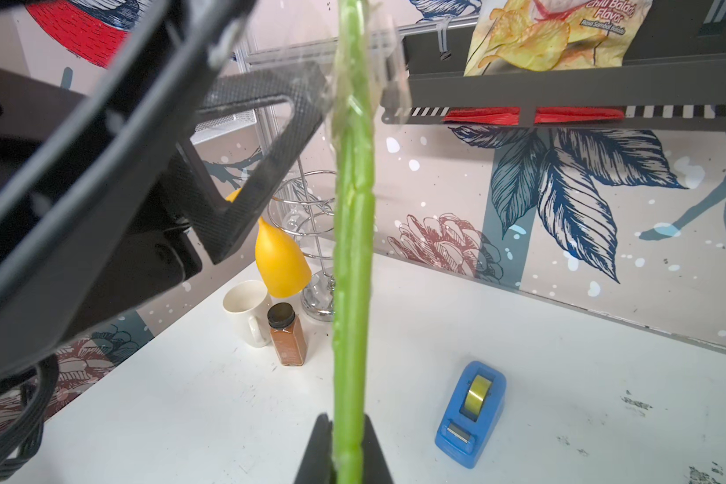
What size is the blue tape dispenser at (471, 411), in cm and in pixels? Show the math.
True span ≈ 12.1 cm
Edges: (450, 456), (493, 369)
Apparent span = √((493 - 450)² + (456 - 369)²) = 97 px
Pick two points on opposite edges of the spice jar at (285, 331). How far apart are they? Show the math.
True span ≈ 11.0 cm
Edges: (278, 303), (295, 365)
Apparent span = √((295 - 278)² + (365 - 303)²) = 64 px
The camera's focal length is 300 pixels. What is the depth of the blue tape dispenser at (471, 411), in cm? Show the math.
Distance from the camera = focal length × true span / apparent span = 300 × 12.1 / 97 = 37.4 cm
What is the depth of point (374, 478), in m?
0.07
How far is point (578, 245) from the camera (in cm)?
52.1
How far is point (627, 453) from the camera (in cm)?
35.8
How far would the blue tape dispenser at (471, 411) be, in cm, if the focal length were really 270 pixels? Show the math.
Distance from the camera = focal length × true span / apparent span = 270 × 12.1 / 97 = 33.7 cm
